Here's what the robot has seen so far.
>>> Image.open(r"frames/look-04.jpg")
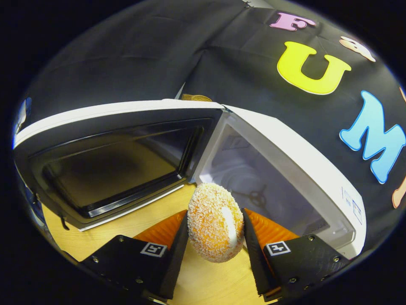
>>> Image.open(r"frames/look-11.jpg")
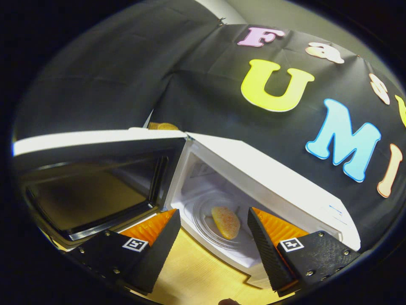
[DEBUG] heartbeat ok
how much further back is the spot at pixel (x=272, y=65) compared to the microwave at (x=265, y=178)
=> 286 mm
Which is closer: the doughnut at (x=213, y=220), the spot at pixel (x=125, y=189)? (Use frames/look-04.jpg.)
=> The doughnut at (x=213, y=220)
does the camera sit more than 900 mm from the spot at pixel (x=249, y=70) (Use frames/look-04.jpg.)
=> No
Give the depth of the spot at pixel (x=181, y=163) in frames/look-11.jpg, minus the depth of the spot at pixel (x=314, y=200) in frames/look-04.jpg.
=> 176 mm
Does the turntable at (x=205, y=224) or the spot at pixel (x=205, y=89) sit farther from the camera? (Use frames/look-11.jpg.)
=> The spot at pixel (x=205, y=89)
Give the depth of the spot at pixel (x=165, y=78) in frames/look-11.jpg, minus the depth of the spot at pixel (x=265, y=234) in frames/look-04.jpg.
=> 733 mm
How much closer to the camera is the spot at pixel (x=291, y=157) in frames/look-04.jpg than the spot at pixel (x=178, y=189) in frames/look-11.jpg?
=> 167 mm
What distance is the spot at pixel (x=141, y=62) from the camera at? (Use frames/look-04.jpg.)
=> 692 mm
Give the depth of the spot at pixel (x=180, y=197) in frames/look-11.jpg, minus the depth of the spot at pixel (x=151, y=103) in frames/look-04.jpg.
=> 200 mm
